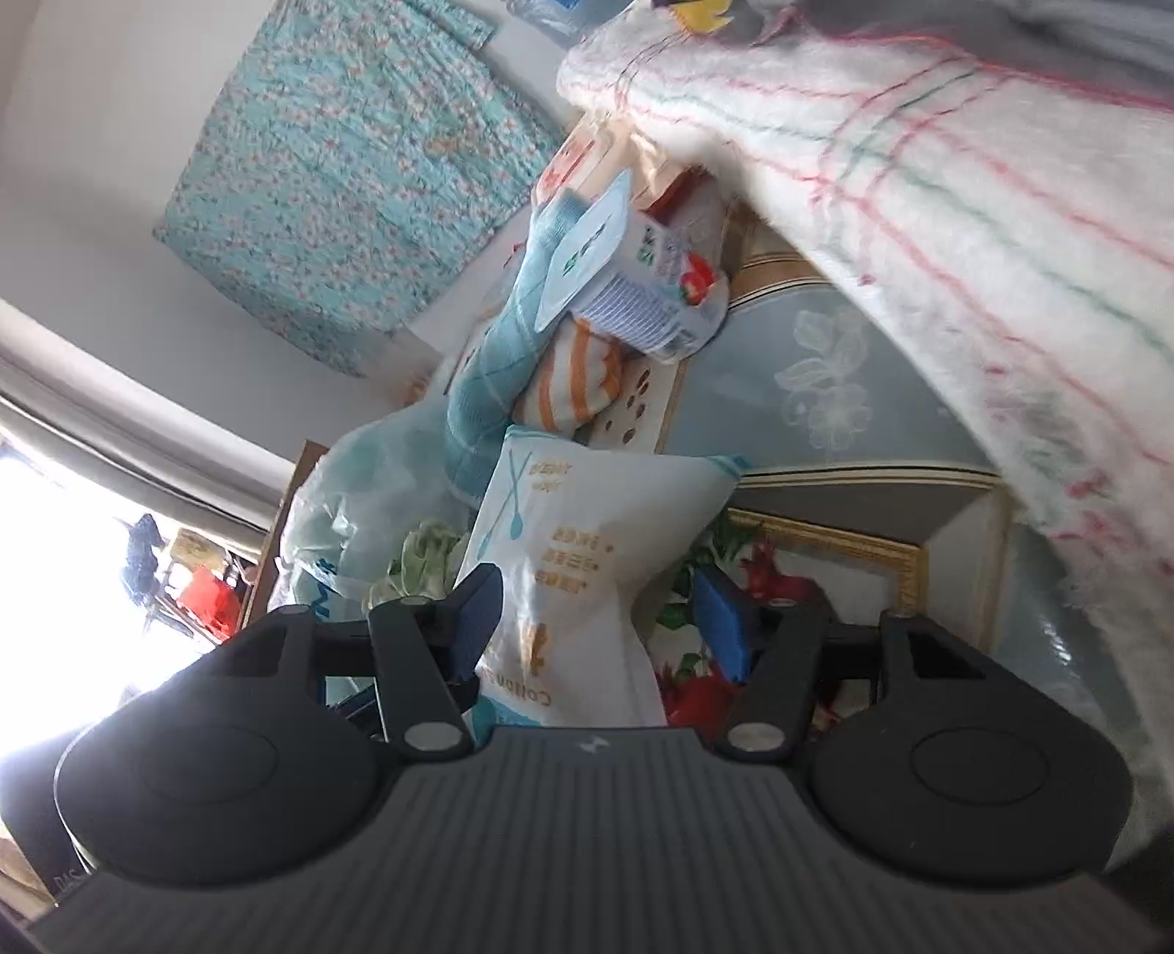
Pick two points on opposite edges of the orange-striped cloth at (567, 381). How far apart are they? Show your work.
Real size ≈ 4.1 cm
Edges: (539, 366), (608, 404)
Size in pixels = √((608 - 539)² + (404 - 366)²) = 79 px
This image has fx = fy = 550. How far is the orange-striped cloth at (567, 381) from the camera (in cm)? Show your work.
Depth = focal length × real size / size in pixels = 550 × 4.1 / 79 = 28.5 cm
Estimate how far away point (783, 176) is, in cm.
14.7
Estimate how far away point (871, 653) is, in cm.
7.8
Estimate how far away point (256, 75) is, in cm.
126.3
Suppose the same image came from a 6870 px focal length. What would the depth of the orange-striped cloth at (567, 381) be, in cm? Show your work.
Depth = focal length × real size / size in pixels = 6870 × 4.1 / 79 = 356.5 cm
